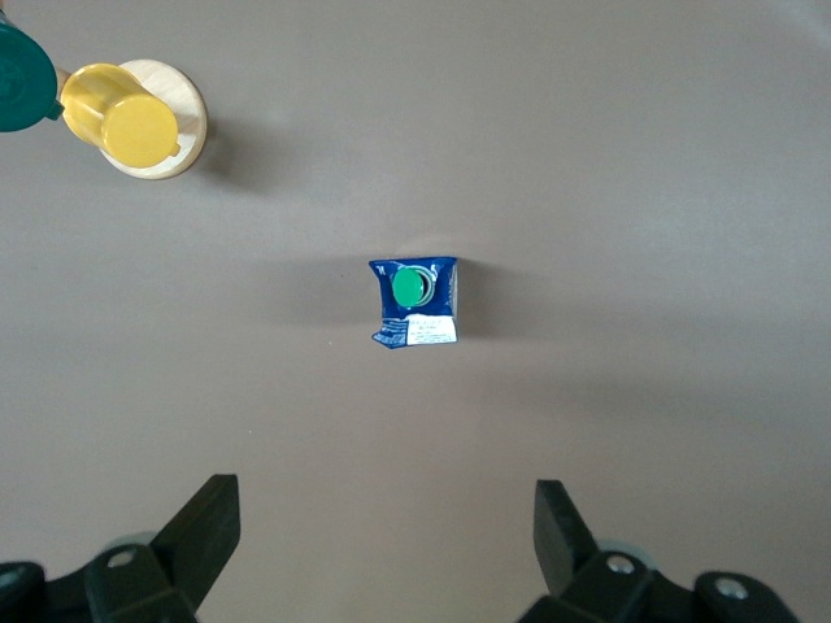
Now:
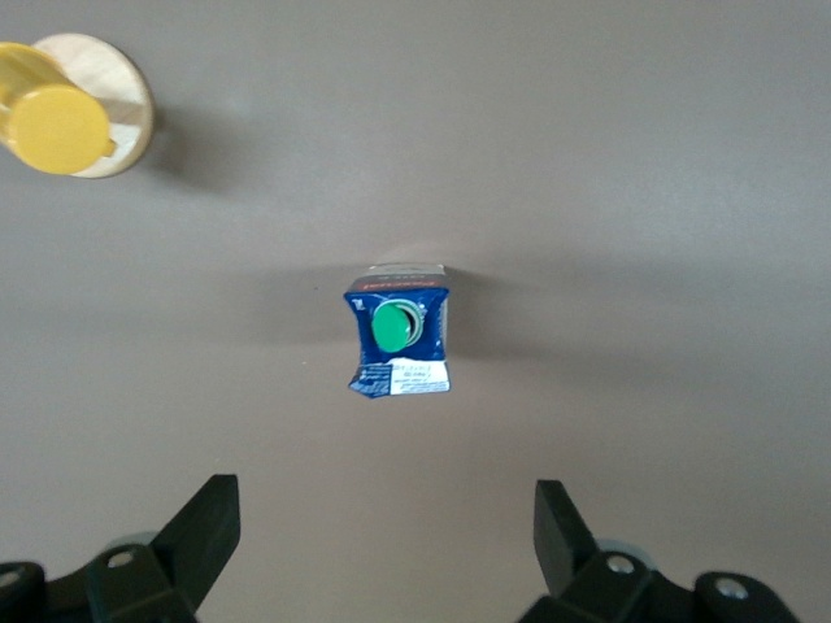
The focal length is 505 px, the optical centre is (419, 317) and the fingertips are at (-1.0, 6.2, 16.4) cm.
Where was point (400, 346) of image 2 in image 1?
[415, 302]
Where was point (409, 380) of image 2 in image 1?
[423, 333]
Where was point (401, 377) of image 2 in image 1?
[416, 330]
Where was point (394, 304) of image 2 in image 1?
[410, 268]
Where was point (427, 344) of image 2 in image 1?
[438, 303]
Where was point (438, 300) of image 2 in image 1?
[447, 266]
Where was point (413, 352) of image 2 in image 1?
[426, 309]
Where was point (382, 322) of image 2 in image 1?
[400, 282]
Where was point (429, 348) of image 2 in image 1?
[439, 305]
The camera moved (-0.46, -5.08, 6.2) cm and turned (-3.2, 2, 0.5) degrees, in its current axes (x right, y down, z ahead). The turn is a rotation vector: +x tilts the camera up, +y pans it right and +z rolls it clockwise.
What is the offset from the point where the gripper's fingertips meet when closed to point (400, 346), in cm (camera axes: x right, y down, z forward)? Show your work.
In image 1: (415, 302)
Lens distortion: small
Corrected for the turn = (415, 302) rotated by (3.2, -2, -0.5) degrees = (397, 274)
Disparity in y = 274 − 346 = -72 px
Pixels from centre = 274 − 317 = -43 px
Depth = (focal length × move down − pixels from centre × move ahead) ÷ disparity = (505 × (-5.08) − (-43) × 6.2) ÷ (-72) = (-2565.4 − (-266.6)) ÷ (-72) = -2298.8 ÷ (-72) = 31.9 cm
Right of the camera = (x − centre x) × depth ÷ focal length = (400 − 419) × 31.9 ÷ 505 = -1.2 cm
Down from the camera = (y − centre y) × depth ÷ focal length = (346 − 317) × 31.9 ÷ 505 = 1.8 cm
Offset = (right, down, depth) − fingertips = (-1.2, 1.8, 31.9) − (-1.0, 6.2, 16.4) = (-0.2, -4.4, 15.5) cm
Would closing now pinch that exact spot? no
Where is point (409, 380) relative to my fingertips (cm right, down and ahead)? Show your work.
In image 1: (423, 333)
Lens distortion: small
Corrected for the turn = (423, 333) rotated by (3.2, -2, -0.5) degrees = (405, 305)
Disparity in y = 305 − 380 = -75 px
Pixels from centre = 305 − 317 = -12 px
Depth = (focal length × move down − pixels from centre × move ahead) ÷ disparity = (505 × (-5.08) − (-12) × 6.2) ÷ (-75) = (-2565.4 − (-74.4)) ÷ (-75) = -2491 ÷ (-75) = 33.2 cm
Right of the camera = (x − centre x) × depth ÷ focal length = (409 − 419) × 33.2 ÷ 505 = -0.7 cm
Down from the camera = (y − centre y) × depth ÷ focal length = (380 − 317) × 33.2 ÷ 505 = 4.1 cm
Offset = (right, down, depth) − fingertips = (-0.7, 4.1, 33.2) − (-1.0, 6.2, 16.4) = (0.3, -2.1, 16.8) cm
Would closing now pinch that exact spot? no
